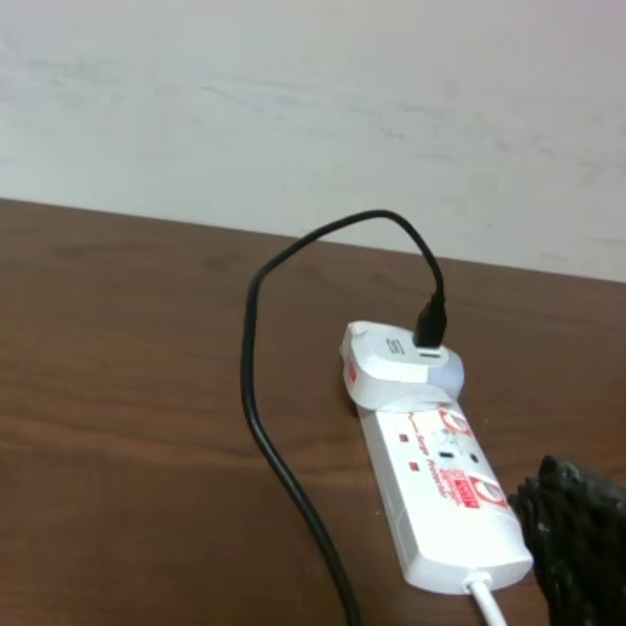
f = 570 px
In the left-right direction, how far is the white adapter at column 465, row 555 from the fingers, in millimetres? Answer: The lateral shift required before the jaws line up with the white adapter at column 465, row 555 is 107 millimetres right.
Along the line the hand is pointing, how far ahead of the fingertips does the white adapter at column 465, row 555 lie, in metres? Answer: Looking down the gripper's axis, the fingertips are behind the white adapter at column 465, row 555 by 0.118 metres.
